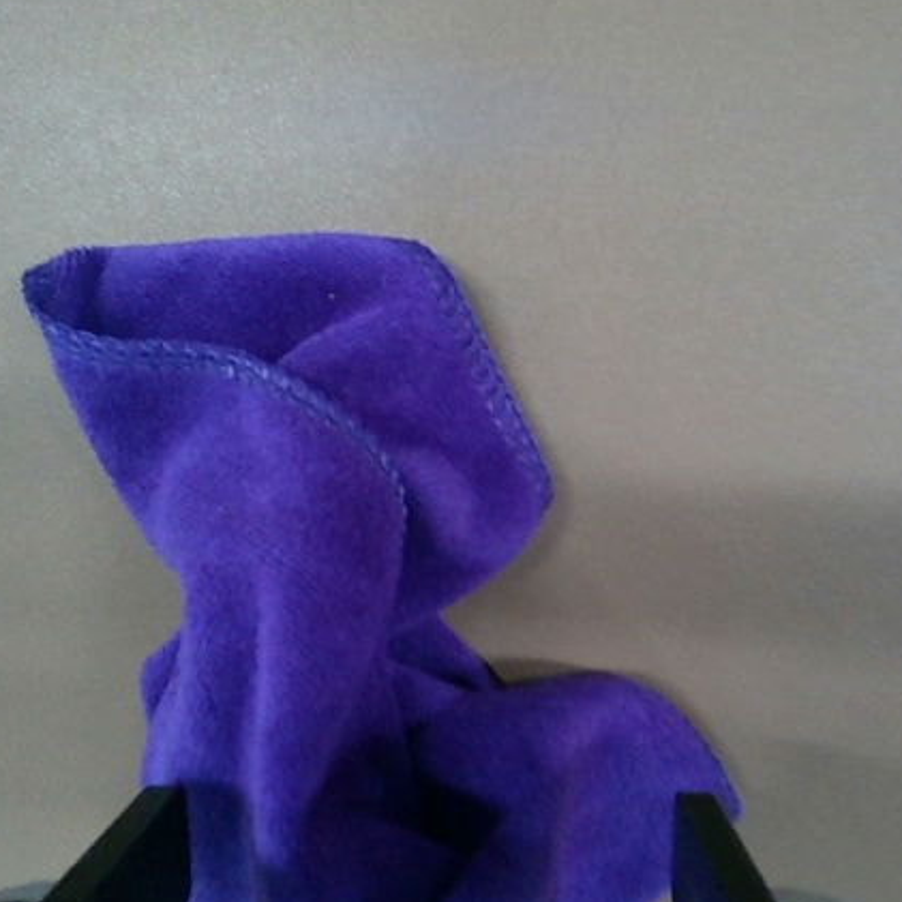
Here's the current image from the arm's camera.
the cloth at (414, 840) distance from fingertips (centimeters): 1.5
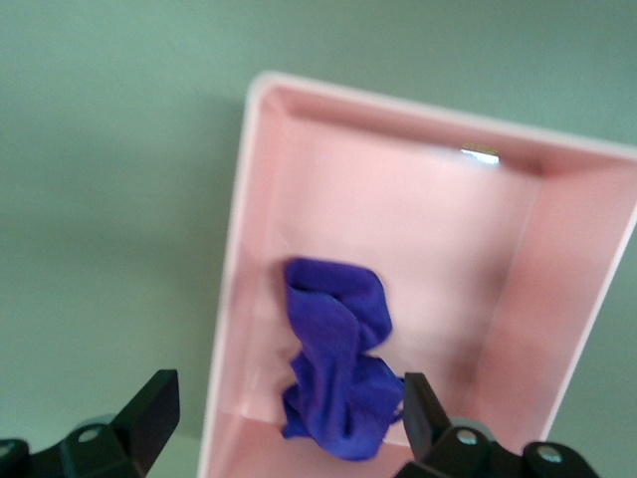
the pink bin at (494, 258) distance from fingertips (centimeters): 24.4
